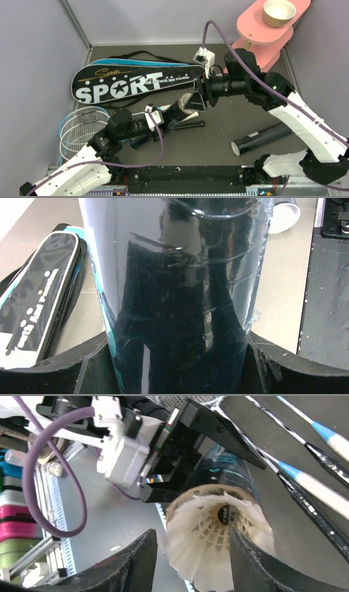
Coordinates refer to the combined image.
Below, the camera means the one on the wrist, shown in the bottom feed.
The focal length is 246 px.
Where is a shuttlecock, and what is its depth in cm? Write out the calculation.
Pixel: (209, 548)
Edge pixels: (175, 569), (255, 501)
Size in pixels = sqrt((255 - 175)**2 + (569 - 501)**2) = 105 px
Actual size ~ 6.9 cm
Depth = focal length * actual size / size in pixels = 246 * 6.9 / 105 = 16.2 cm
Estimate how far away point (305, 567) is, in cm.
43.3
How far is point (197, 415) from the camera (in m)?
0.228
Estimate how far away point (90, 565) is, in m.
0.694
